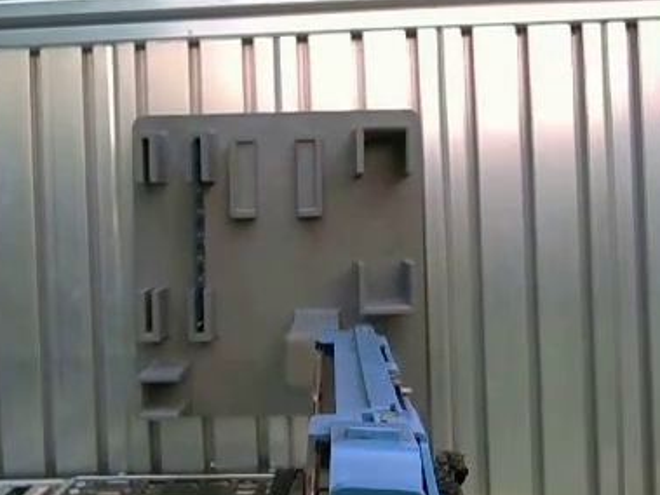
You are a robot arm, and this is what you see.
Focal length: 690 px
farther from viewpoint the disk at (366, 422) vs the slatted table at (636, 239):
The slatted table
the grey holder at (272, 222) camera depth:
0.489 metres
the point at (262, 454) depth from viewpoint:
0.509 metres
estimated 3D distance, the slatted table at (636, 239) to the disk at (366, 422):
0.402 metres
